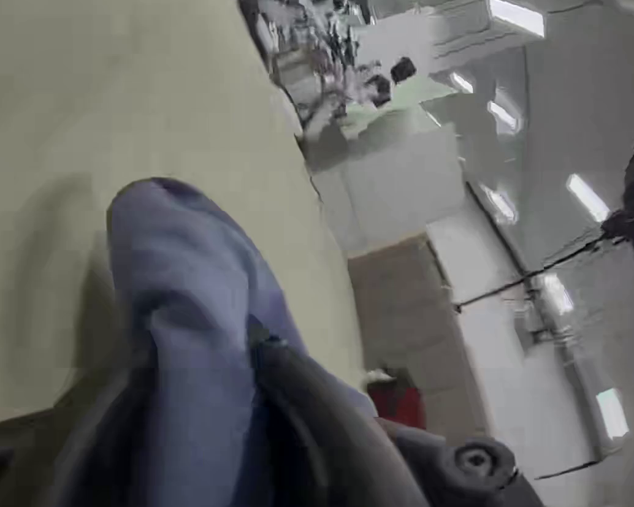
- Using depth, how far is the point at (x=148, y=41) from the point at (x=337, y=58)? Use a full sentence.
- The distance from the point at (x=148, y=41) to the point at (x=337, y=58) is 3070 mm.
- the point at (x=335, y=120) or the point at (x=196, y=137) nearer to camera
Use a full sentence.
- Of the point at (x=335, y=120) and the point at (x=196, y=137), the shallower in depth is the point at (x=196, y=137).
- How much distance lies between the point at (x=335, y=120) and the point at (x=99, y=204), point to point? Use a full sentence.
- distance from the point at (x=335, y=120) to the point at (x=99, y=204) is roughly 3265 mm
- what is distance between the point at (x=196, y=137) and the point at (x=390, y=195)
Use a full sentence.
- The Euclidean distance from the point at (x=196, y=137) to the point at (x=390, y=195) measures 3431 mm.
- How far off is the point at (x=390, y=195) from whoever took this picture? Use a full sentence.
- The point at (x=390, y=195) has a depth from the camera of 3561 mm.
- Tell me the distance from the camera to the point at (x=99, y=204). Use a full sentence.
- The point at (x=99, y=204) appears at a camera distance of 132 mm.
- How far away does the point at (x=337, y=58) sit from the point where this was shot? Use a full sentence.
- The estimated depth of the point at (x=337, y=58) from the camera is 2833 mm.
- How far off is the point at (x=148, y=41) from whoever took this picture? Tell me briefly.
- The depth of the point at (x=148, y=41) is 211 mm.
